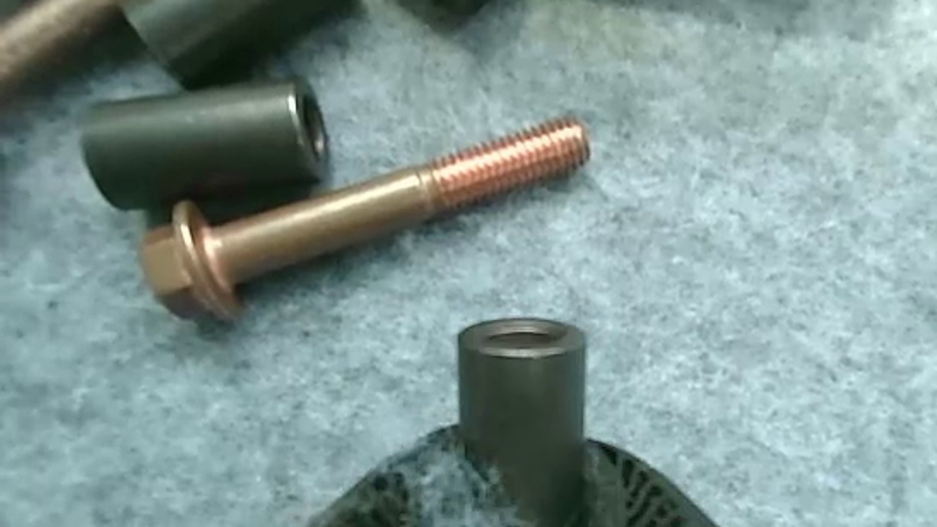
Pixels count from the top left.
Side to side, the width of the loose sleeve @ (207, 144) is about 0.7 in.
The straight-line distance between the loose sleeve @ (207, 144) and the black sleeve @ (522, 392) is 2.6 in.
Of the black sleeve @ (522, 392) and the loose sleeve @ (207, 144), the lower depth value goes to the black sleeve.
